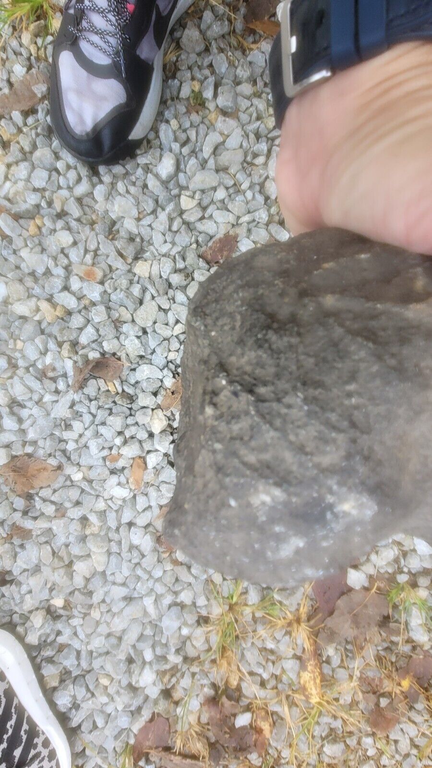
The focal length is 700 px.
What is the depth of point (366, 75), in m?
0.432
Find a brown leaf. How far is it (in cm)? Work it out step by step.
Location: (355, 618)
Edges: (319, 641), (385, 598)
Apparent size = sqrt((385 - 319)^2 + (641 - 598)^2) = 79 px
Physical size: about 7.8 cm
Depth = focal length * physical size / apparent size = 700 * 7.8 / 79 = 69.1 cm
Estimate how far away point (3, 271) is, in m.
0.680
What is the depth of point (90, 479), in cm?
68.6
